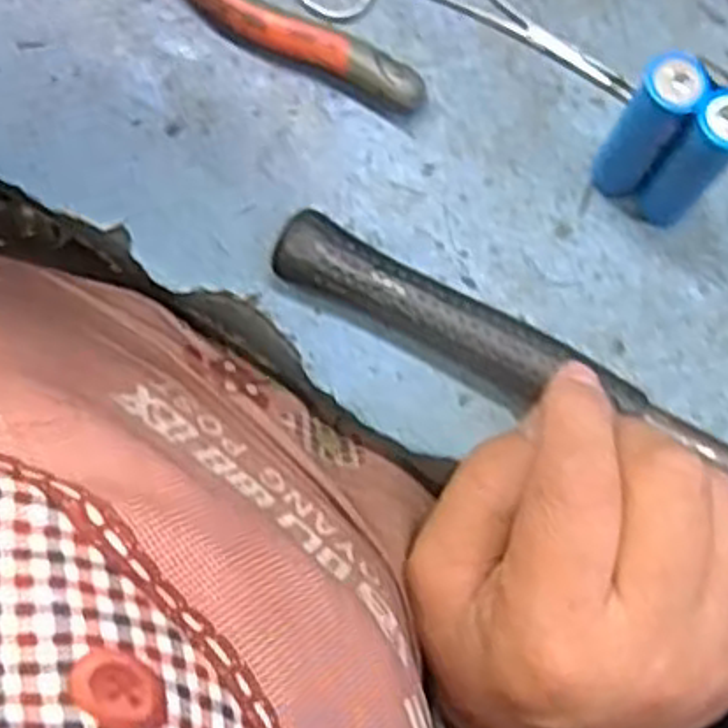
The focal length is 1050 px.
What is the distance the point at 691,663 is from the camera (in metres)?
0.27

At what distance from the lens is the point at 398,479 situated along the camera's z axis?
348 millimetres

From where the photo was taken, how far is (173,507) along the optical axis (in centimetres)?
22.3

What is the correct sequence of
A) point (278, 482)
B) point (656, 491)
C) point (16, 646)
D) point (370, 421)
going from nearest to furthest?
point (16, 646) → point (656, 491) → point (278, 482) → point (370, 421)

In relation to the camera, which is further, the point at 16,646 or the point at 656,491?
the point at 656,491

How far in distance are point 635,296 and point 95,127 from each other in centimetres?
19.6

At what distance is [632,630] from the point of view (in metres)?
0.26

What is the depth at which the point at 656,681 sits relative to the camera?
26.3 centimetres

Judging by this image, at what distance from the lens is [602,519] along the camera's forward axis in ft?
0.86

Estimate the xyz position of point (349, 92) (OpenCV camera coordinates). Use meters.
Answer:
(-0.005, -0.096, 0.364)

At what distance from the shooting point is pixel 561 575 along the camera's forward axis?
261 millimetres

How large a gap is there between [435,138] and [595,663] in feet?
0.61

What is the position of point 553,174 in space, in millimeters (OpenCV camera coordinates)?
(66, -65, 355)

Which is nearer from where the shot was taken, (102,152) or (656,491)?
(656,491)

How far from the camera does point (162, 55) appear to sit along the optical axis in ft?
1.23

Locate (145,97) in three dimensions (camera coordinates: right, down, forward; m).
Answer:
(-0.076, -0.094, 0.370)

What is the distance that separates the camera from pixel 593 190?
0.35 metres

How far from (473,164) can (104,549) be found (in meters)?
0.21

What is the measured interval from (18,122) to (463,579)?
221mm

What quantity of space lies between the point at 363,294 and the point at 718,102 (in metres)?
0.12

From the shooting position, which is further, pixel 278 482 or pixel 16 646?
pixel 278 482

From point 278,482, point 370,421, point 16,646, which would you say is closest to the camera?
point 16,646

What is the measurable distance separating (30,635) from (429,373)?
18.7 centimetres
